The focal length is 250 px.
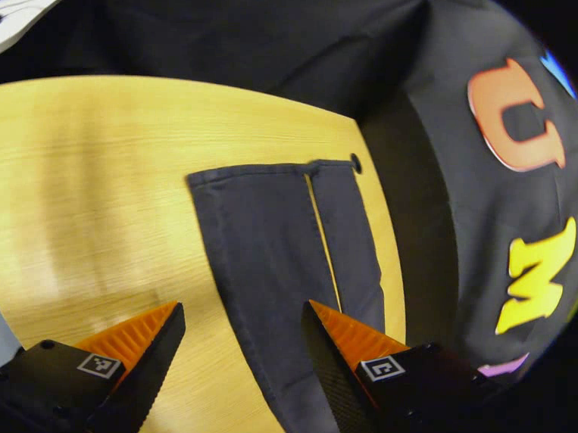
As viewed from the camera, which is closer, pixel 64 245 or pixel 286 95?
pixel 64 245

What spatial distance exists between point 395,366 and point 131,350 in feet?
0.363

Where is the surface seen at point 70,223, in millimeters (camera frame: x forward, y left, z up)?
(134, 171, -8)

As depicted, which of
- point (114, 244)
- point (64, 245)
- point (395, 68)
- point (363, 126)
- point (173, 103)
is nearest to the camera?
point (64, 245)

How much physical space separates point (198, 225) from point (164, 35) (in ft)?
1.891

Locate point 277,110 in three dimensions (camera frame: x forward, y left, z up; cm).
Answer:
(34.8, 1.3, 18.8)

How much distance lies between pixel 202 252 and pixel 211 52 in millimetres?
596

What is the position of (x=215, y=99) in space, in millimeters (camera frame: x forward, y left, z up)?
(261, 87, 167)

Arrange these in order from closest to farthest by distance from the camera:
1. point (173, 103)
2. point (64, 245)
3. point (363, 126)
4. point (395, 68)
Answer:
point (64, 245) → point (173, 103) → point (395, 68) → point (363, 126)

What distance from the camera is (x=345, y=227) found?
0.417 metres

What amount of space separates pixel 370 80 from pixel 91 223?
720 millimetres

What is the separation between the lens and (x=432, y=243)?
0.588m

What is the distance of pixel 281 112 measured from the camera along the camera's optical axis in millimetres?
353

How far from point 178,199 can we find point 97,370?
189 mm

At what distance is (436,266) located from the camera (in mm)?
589

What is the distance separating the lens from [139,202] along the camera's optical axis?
184 millimetres

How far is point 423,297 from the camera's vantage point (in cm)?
63.1

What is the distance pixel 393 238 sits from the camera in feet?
2.109

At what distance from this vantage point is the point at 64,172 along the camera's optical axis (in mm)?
133

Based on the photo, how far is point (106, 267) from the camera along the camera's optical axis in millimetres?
152

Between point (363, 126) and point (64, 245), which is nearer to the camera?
point (64, 245)

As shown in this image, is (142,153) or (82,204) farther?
(142,153)

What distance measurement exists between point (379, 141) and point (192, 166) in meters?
0.560
